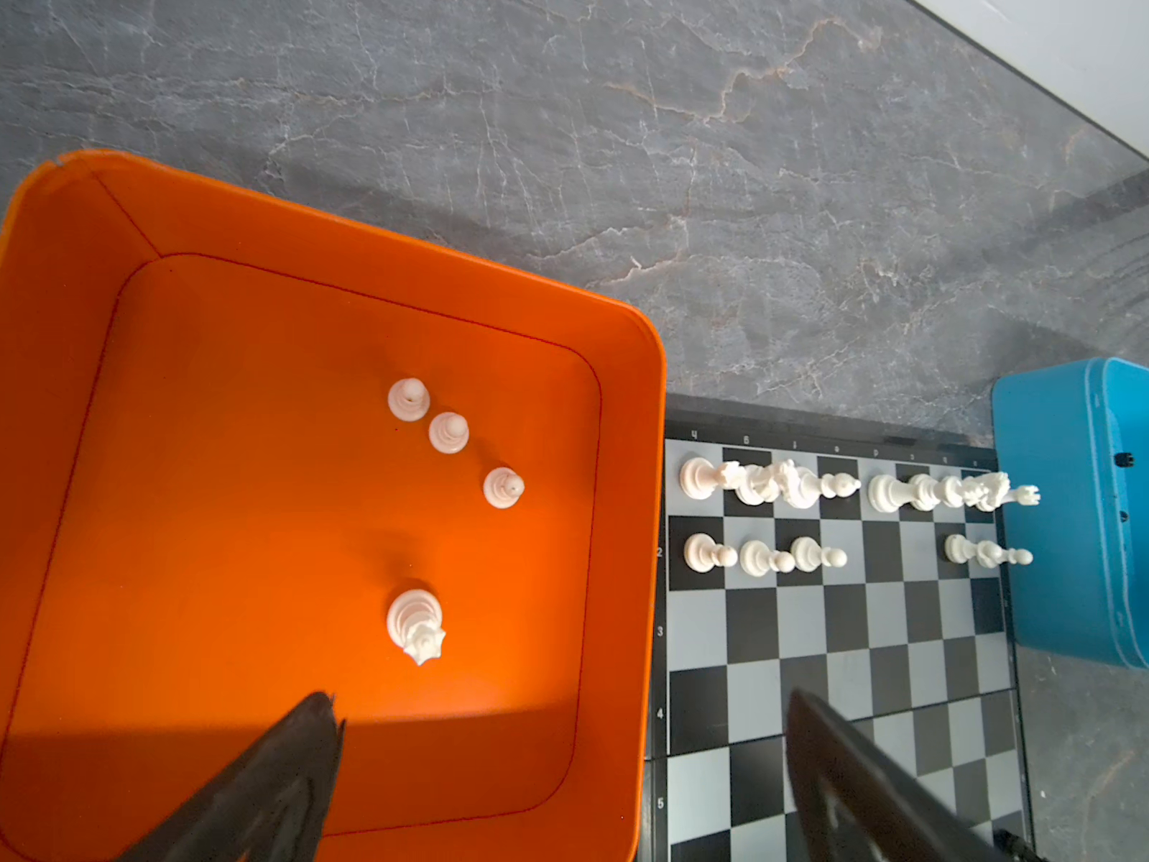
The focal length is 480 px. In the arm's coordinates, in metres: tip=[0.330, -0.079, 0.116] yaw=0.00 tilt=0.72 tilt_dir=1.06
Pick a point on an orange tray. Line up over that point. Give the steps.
Orange tray: at (326, 246)
Spot straight below the gripper: (455, 617)
Offset right in the picture: about -0.050 m
Offset up in the picture: about 0.118 m
Picture right, in the arm's axes = (cos(yaw), sin(yaw)) = (cos(0.00), sin(0.00)) = (1.000, 0.000)
Picture up, in the arm's axes = (-sin(yaw), cos(yaw)) = (0.000, 1.000)
Move = offset right * picture right + offset up * picture up = -0.050 * (1.000, 0.000) + 0.118 * (0.000, 1.000) = (-0.050, 0.118) m
Target = tip + move = (0.330, -0.079) + (-0.050, 0.118) = (0.280, 0.039) m
Distance to move = sqrt((-0.050)^2 + 0.118^2) = 0.128 m
Lined up to begin with (within 0.02 m)? 0.128 >= 0.02, so no
